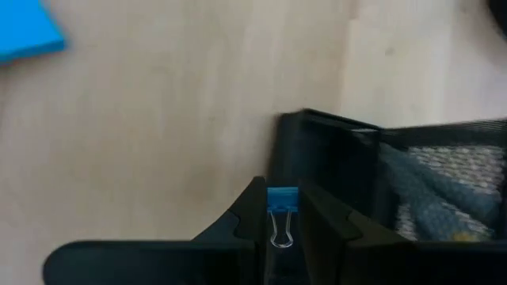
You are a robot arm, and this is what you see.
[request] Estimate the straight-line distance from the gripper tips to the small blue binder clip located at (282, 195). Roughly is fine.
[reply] 0.01 meters
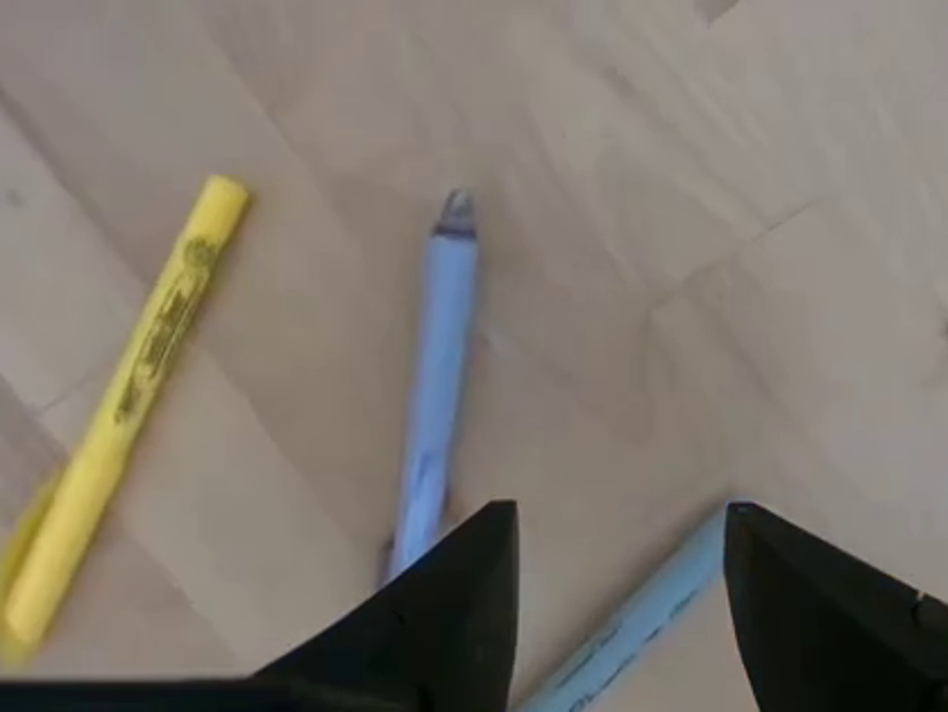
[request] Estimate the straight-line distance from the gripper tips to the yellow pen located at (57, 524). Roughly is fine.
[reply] 0.15 meters
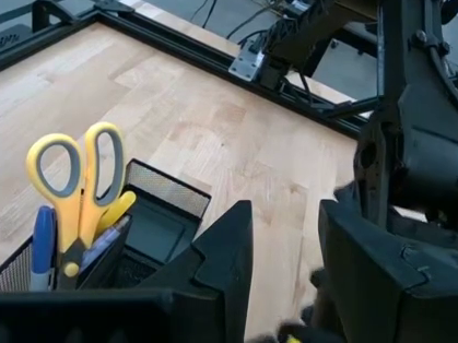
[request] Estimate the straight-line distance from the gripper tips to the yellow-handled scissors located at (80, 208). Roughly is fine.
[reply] 0.21 meters
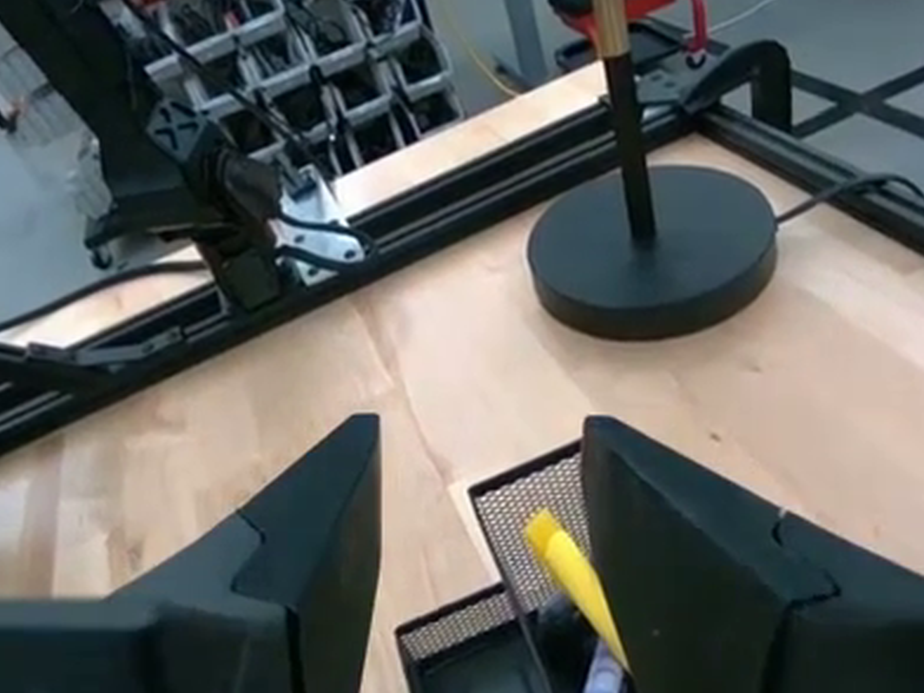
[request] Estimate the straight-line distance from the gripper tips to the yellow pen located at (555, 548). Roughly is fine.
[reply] 0.14 meters
